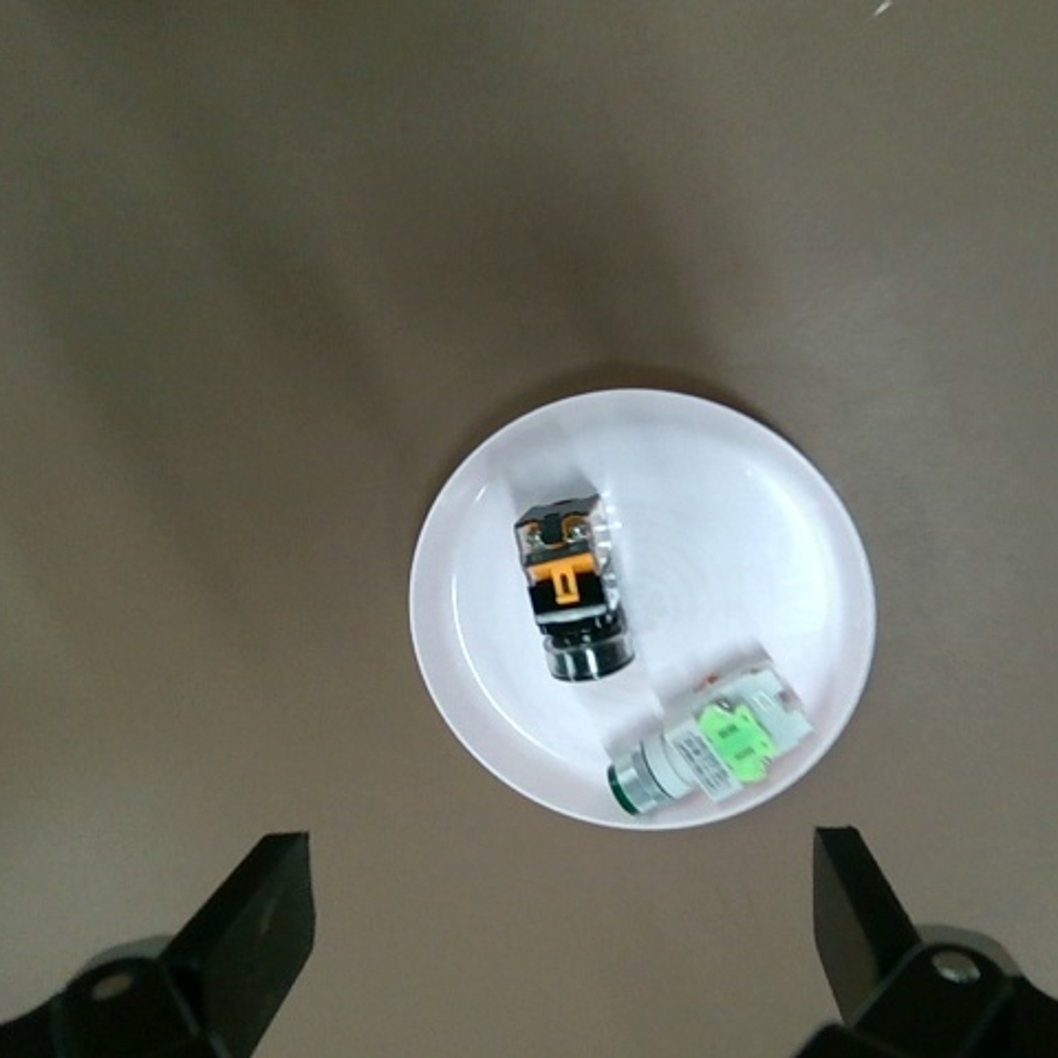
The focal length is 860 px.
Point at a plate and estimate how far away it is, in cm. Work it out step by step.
Location: (737, 549)
Endpoints: (411, 609), (873, 609)
Apparent size = 873 - 411 = 462 px
Real size ≈ 18.5 cm
Distance from the camera = focal length * real size / apparent size = 860 * 18.5 / 462 = 34.4 cm
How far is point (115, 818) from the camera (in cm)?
40.9
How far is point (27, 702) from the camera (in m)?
0.397
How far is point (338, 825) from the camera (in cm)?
39.5
